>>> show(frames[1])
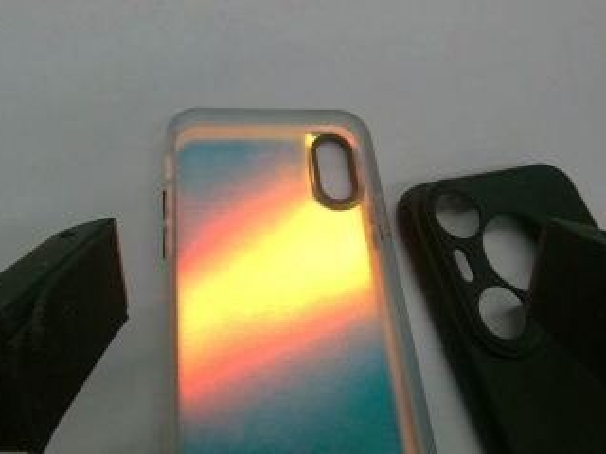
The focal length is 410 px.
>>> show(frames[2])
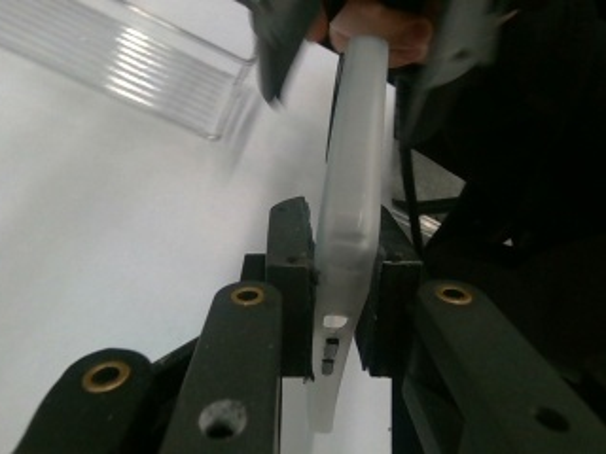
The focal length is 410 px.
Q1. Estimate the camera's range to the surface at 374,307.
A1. From the lens, the surface at 374,307 is about 82 millimetres away.

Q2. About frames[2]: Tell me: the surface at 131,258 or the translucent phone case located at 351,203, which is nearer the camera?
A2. When the surface at 131,258 and the translucent phone case located at 351,203 are compared by distance to the camera, the closer is the translucent phone case located at 351,203.

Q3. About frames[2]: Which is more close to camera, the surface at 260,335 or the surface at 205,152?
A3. Of the surface at 260,335 and the surface at 205,152, the one in front from the camera's view is the surface at 260,335.

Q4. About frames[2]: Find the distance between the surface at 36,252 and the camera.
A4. The surface at 36,252 lies at roughly 203 millimetres from the camera.

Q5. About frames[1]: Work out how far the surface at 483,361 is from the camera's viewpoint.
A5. The surface at 483,361 lies at roughly 130 millimetres from the camera.

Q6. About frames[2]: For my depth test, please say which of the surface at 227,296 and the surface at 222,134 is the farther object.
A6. Of the two, the surface at 227,296 and the surface at 222,134, the farther is the surface at 222,134.

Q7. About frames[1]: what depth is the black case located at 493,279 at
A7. Looking through the camera, the black case located at 493,279 is about 141 millimetres away.

